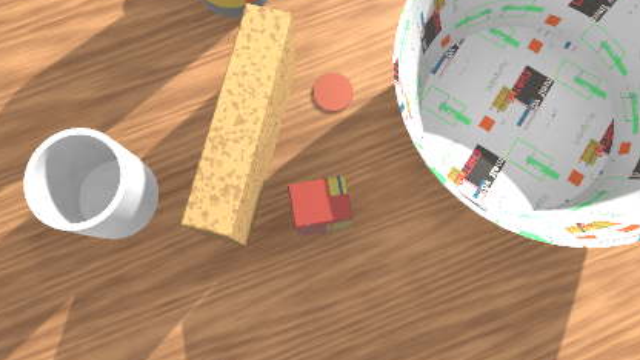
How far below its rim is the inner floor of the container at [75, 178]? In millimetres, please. 63 mm
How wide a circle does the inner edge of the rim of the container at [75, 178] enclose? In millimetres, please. 44 mm
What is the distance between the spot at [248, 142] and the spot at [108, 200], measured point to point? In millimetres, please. 117 mm
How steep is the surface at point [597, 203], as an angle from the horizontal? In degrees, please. 73 deg
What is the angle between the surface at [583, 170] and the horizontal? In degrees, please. 0 deg
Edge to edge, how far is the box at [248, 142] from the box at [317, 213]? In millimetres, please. 18 mm
